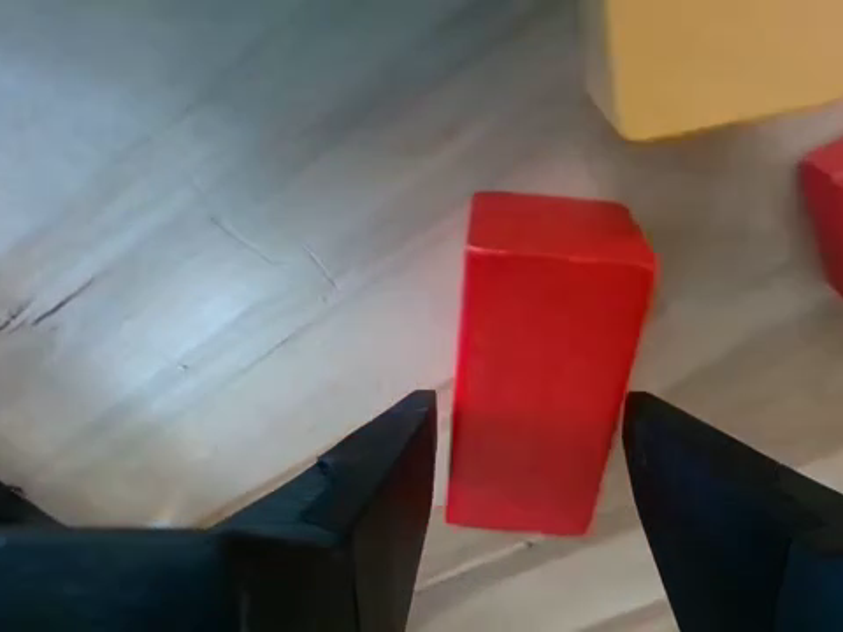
the red bar block near column 541, row 359 physical width (cm):
2.9
the red bar block near column 541, row 359 measured length (cm):
6.6
nearest pick (the orange block near column 731, row 64, the red bar block near column 541, row 359):
orange block
